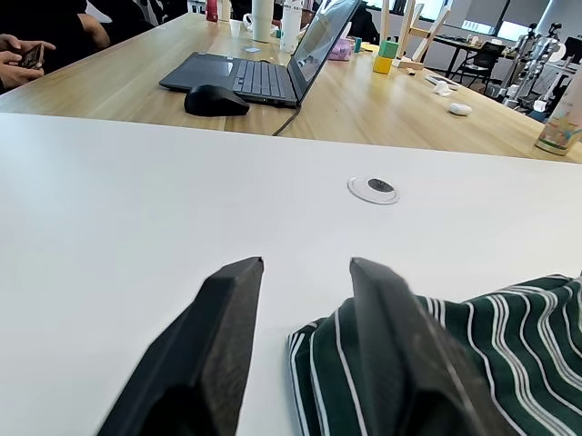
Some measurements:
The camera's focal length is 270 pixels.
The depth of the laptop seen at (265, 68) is 25.7 in.
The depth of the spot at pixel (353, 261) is 3.8 in.
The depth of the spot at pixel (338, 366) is 5.9 in.
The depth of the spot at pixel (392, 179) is 13.3 in.
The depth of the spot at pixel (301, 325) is 6.7 in.
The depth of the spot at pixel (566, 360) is 6.8 in.
